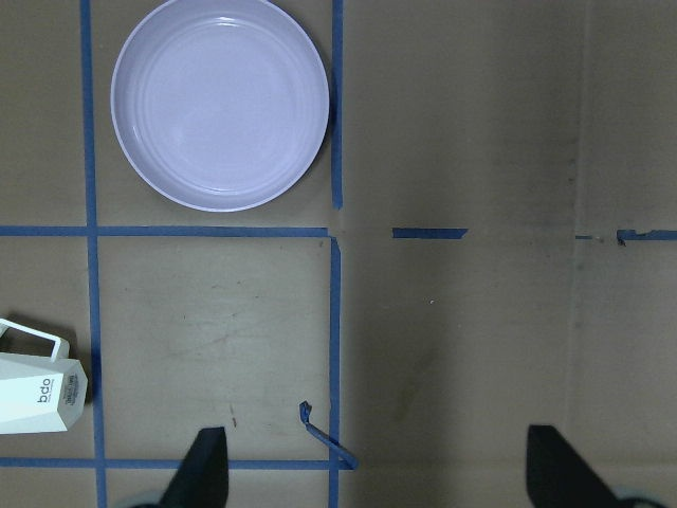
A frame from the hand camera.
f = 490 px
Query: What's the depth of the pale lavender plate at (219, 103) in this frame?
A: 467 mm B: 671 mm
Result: A
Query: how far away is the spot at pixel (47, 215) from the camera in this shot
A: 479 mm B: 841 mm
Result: A
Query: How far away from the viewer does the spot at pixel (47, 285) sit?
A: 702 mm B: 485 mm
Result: B
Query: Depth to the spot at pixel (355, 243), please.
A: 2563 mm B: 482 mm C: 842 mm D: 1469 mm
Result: B
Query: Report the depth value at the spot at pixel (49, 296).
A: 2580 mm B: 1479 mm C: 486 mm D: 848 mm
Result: C
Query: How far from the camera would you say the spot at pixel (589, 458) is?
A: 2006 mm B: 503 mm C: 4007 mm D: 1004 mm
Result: B
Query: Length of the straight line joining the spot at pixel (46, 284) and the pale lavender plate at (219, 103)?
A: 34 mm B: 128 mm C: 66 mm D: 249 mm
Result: D
